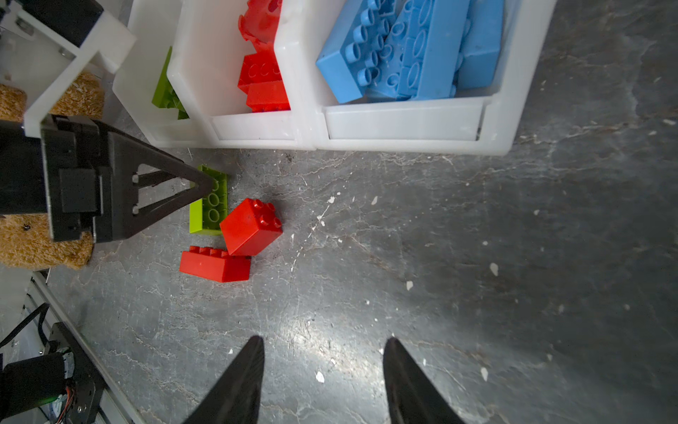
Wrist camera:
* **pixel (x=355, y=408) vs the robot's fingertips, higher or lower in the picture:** lower
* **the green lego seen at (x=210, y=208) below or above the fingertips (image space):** above
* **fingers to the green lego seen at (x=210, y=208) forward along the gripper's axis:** 6.0 in
